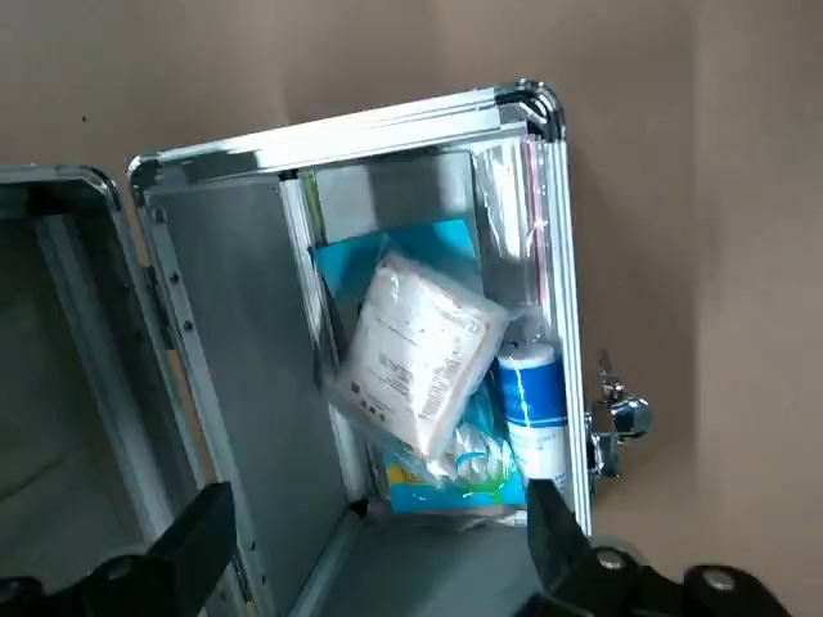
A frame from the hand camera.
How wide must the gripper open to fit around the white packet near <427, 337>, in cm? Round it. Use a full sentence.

Edge to edge, the white packet near <427, 337> spans 8 centimeters.

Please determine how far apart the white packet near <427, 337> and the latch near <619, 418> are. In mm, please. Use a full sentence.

The white packet near <427, 337> and the latch near <619, 418> are 106 millimeters apart.

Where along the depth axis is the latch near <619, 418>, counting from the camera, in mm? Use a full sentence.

The camera sees the latch near <619, 418> at a depth of 189 millimeters.

